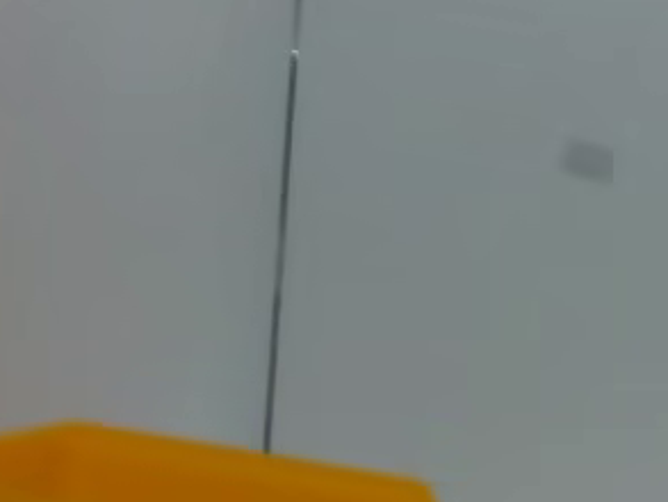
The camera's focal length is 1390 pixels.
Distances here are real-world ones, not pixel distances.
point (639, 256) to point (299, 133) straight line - 0.23 meters
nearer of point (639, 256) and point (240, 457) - point (240, 457)
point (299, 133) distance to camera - 0.90 meters
